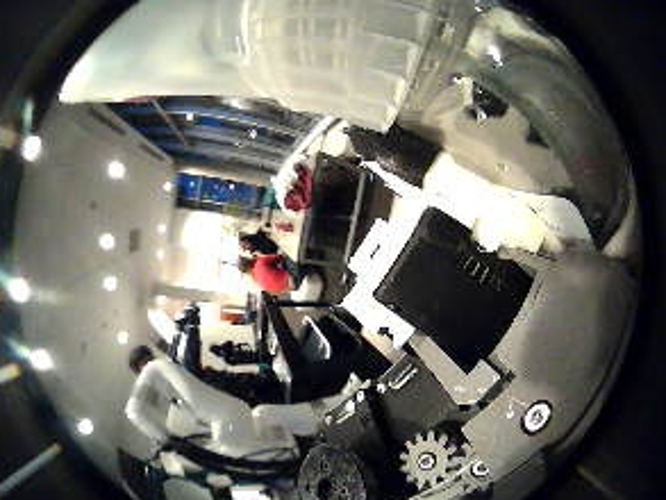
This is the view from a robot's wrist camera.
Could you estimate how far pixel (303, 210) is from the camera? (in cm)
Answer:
138.6 centimeters
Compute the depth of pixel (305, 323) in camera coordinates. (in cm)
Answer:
107.7 centimeters
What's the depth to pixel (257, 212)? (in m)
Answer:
5.969 meters
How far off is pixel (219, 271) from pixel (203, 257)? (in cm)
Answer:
75.7 centimeters
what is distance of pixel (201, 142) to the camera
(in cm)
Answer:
354.4 centimeters
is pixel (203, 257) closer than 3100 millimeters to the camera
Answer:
No
